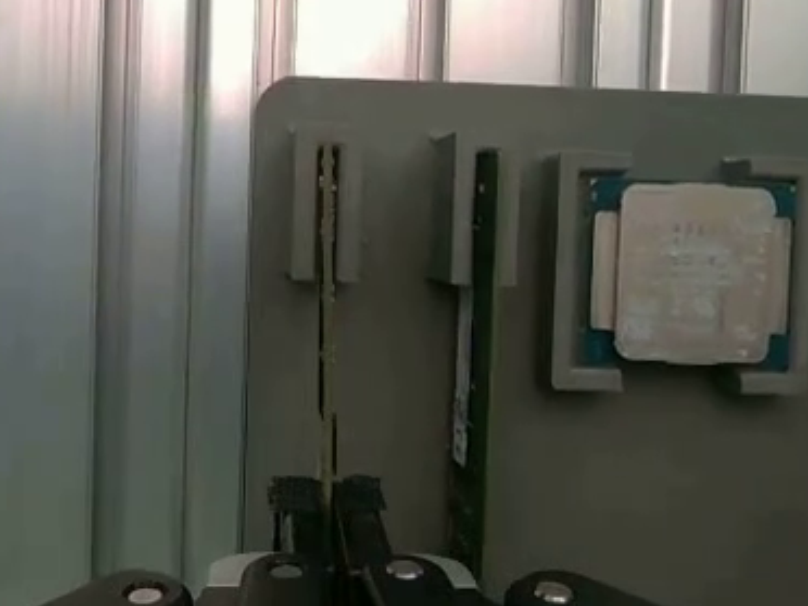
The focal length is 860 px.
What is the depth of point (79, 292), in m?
0.222
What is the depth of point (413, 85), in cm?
21.6
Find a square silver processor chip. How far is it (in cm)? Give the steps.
Location: (702, 259)
Edge pixels: (695, 362), (706, 185)
Apparent size = sqrt((706 - 695)^2 + (362 - 185)^2) = 177 px
Actual size ≈ 4.3 cm
Depth = focal length * actual size / apparent size = 860 * 4.3 / 177 = 20.9 cm
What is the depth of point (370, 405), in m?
0.216
